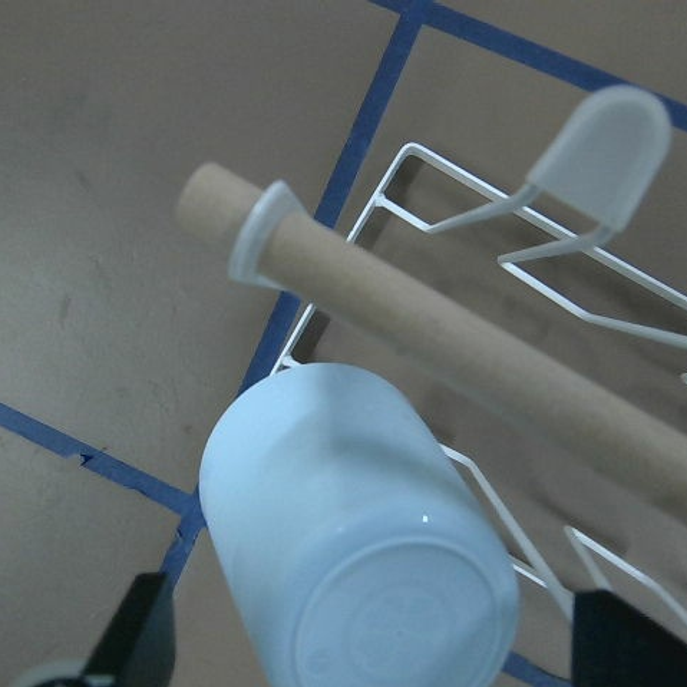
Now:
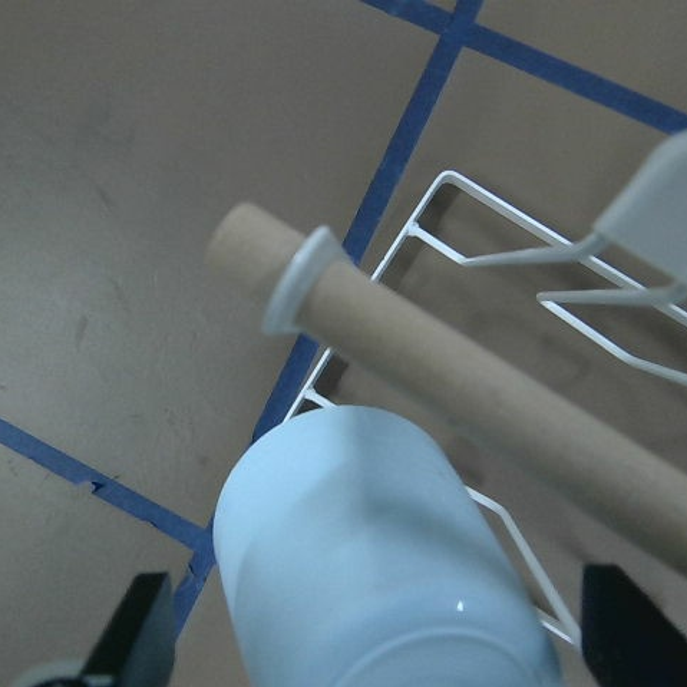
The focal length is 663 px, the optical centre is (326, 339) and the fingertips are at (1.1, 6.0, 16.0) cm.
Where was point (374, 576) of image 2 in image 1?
[343, 499]
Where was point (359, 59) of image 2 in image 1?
[324, 39]
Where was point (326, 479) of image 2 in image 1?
[298, 424]
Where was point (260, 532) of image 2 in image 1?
[240, 475]
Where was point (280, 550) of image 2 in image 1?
[260, 486]
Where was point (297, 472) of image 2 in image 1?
[273, 420]
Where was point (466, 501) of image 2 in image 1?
[429, 439]
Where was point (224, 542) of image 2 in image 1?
[209, 493]
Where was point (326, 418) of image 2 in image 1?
[298, 373]
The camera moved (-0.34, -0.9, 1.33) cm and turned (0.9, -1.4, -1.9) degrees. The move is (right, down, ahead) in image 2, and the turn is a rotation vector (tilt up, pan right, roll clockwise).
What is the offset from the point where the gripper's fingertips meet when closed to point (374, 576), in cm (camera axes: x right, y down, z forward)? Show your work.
Match in image 1: (343, 499)
Lens distortion: small
Without the rotation = (343, 499) rotated by (-0.9, 1.4, 1.9) degrees = (354, 511)
Shift in y = 511 - 576 = -65 px
Pixels from centre = 511 - 339 = 172 px
Depth = (focal length * move down - pixels from centre * move ahead) / shift = (663 * (-0.9) - 172 * 1.33) / (-65) = (-596.7 - 228.76) / (-65) = -825.46 / (-65) = 12.7 cm
Right of the camera = (x - centre x) * depth / focal length = (374 - 326) * 12.7 / 663 = 0.9 cm
Down from the camera = (y - centre y) * depth / focal length = (576 - 339) * 12.7 / 663 = 4.5 cm
Offset = (right, down, depth) - fingertips = (0.9, 4.5, 12.7) - (1.1, 6.0, 16.0) = (-0.2, -1.5, -3.3) cm
Between the fingers? maybe
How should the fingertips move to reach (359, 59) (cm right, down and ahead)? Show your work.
Match in image 1: (324, 39)
Lens distortion: small
Without the rotation = (324, 39) rotated by (-0.9, 1.4, 1.9) degrees = (350, 52)
Shift in x = 350 - 359 = -9 px, too small to triangulate
Estimated depth ~ 27.6 cm
Right of the camera = (x - centre x) * depth / focal length = (359 - 326) * 27.6 / 663 = 1.4 cm
Down from the camera = (y - centre y) * depth / focal length = (59 - 339) * 27.6 / 663 = -11.7 cm
Offset = (right, down, depth) - fingertips = (1.4, -11.7, 27.6) - (1.1, 6.0, 16.0) = (0.3, -17.7, 11.6) cm
Between the fingers? no
